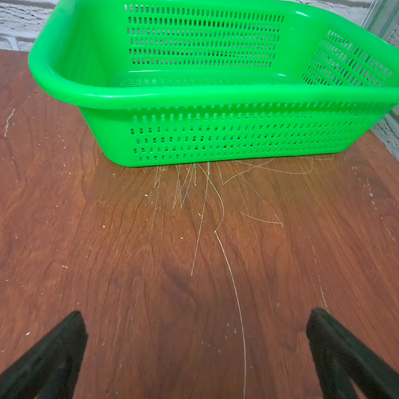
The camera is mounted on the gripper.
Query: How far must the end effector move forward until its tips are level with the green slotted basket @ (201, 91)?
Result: The remaining forward travel before the fingers are even with the green slotted basket @ (201, 91) is 10.9 centimeters.
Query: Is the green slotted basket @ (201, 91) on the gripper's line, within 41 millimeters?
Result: no
